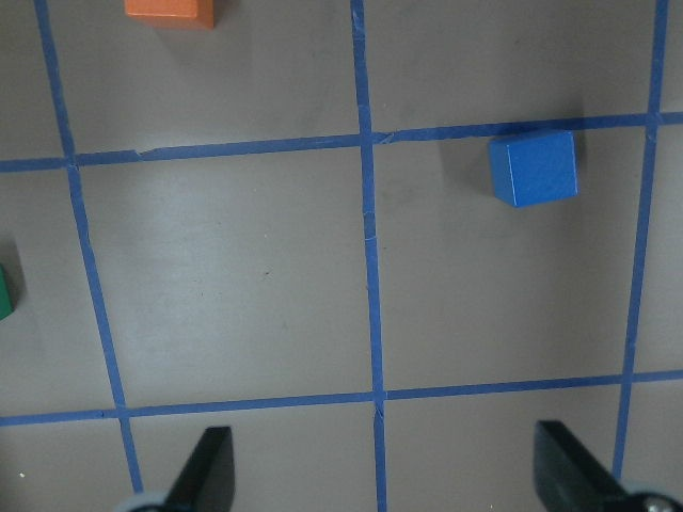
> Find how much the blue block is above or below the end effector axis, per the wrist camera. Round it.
Up by 10 cm
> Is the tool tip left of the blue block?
Yes
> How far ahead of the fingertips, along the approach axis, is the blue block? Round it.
22 cm
